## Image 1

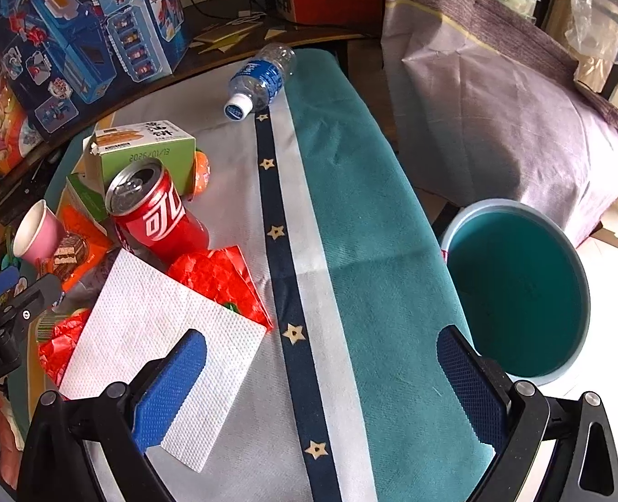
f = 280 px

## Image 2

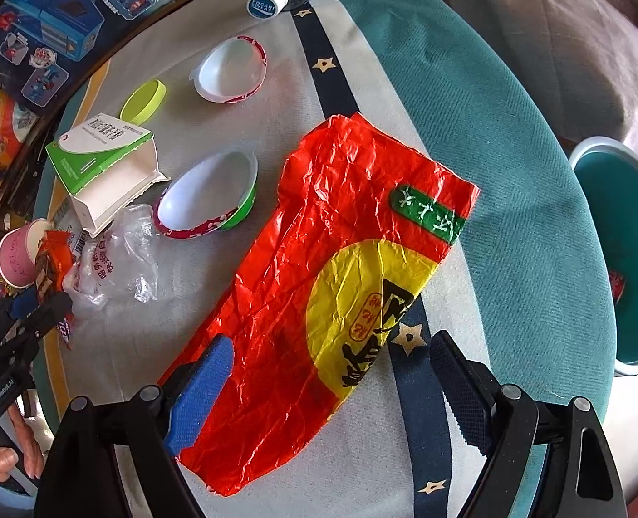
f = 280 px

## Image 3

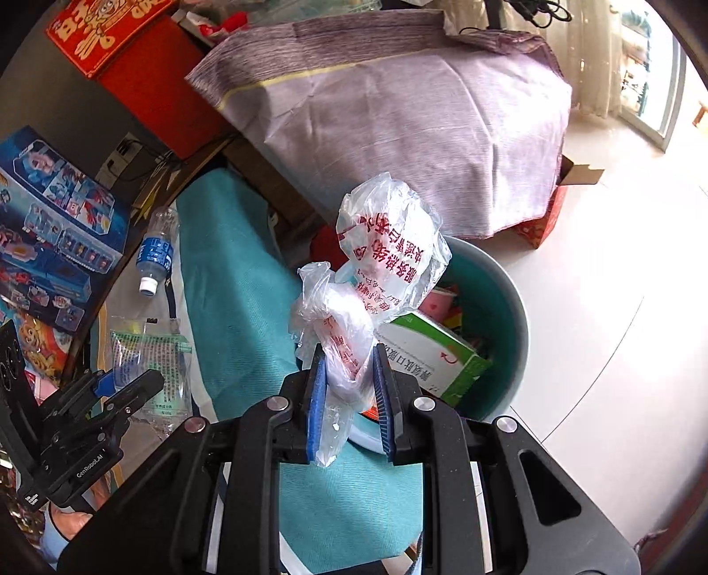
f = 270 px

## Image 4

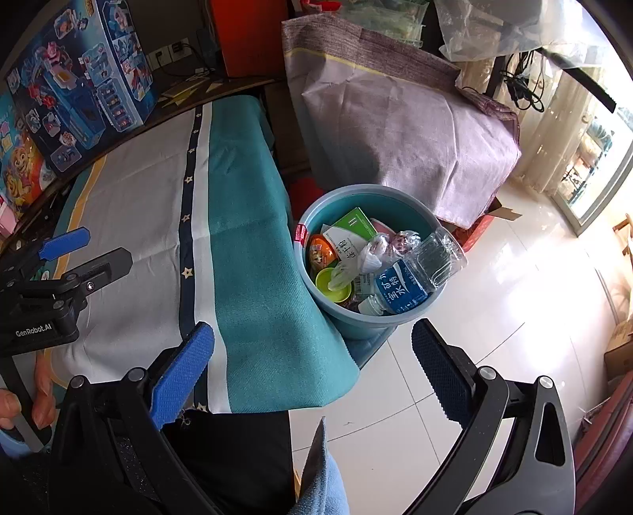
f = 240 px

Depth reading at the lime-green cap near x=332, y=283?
35.0 cm
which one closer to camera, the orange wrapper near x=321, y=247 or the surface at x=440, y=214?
The orange wrapper near x=321, y=247
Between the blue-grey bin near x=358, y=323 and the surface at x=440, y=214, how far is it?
33.0 cm
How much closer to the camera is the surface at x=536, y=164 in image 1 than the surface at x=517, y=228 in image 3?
36.4 cm
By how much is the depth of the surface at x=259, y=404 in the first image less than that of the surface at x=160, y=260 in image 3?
17.8 cm
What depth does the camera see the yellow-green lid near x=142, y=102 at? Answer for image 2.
19.5 cm
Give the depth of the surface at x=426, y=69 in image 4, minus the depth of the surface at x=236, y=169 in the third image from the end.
32.0 cm
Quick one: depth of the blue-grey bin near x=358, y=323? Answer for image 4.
28.9 cm
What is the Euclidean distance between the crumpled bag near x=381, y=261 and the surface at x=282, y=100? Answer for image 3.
45.0 cm
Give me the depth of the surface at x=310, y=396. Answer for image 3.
8.2 cm
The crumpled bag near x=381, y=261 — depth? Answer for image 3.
11.1 cm
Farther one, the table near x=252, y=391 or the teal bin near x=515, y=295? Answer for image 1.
The teal bin
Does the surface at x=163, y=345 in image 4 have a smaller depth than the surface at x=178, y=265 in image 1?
No
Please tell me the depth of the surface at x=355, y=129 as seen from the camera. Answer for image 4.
43.2 cm
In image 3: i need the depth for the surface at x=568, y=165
41.1 cm
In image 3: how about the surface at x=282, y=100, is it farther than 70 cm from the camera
No
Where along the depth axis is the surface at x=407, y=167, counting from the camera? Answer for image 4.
39.5 cm
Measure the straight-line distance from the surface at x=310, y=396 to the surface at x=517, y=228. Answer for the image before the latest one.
77.5 cm
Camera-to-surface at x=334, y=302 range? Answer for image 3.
10.9 cm
